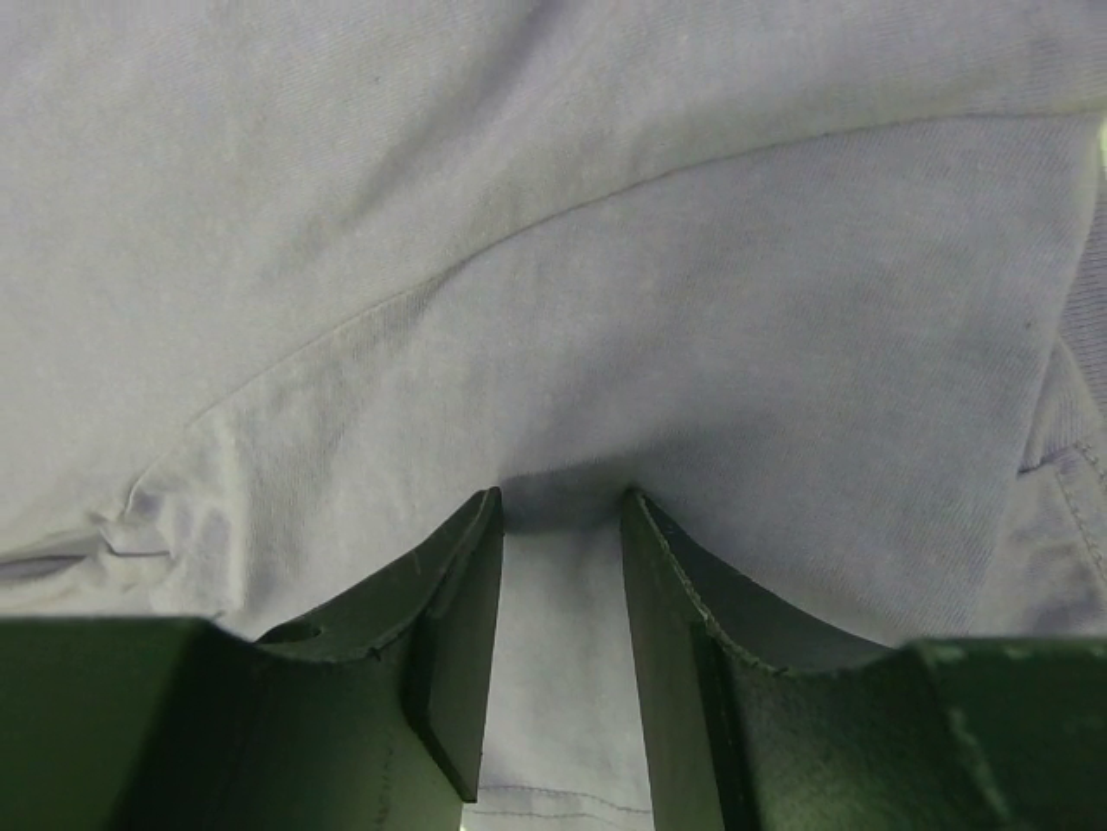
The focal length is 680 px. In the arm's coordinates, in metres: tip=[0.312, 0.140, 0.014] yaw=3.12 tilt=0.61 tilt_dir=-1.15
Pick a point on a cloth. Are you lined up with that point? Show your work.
Cloth: at (358, 264)
Spot straight below the gripper: (574, 488)
Error right in the image ≈ -0.048 m
Error up in the image ≈ 0.050 m
Image right, in the arm's axes = (cos(yaw), sin(yaw)) = (cos(3.12), sin(3.12)) = (-1.000, 0.022)
Image up, in the arm's axes = (-sin(yaw), cos(yaw)) = (-0.022, -1.000)
Move = error right × image right + error up × image up = -0.048 × (-1.000, 0.022) + 0.050 × (-0.022, -1.000) = (0.047, -0.051) m
Goal = tip + move = (0.312, 0.140) + (0.047, -0.051) = (0.359, 0.089) m
Distance to move = √(0.047² + (-0.051)²) = 0.069 m
Lined up (within 0.02 m)? 0.069 ≥ 0.02, so no
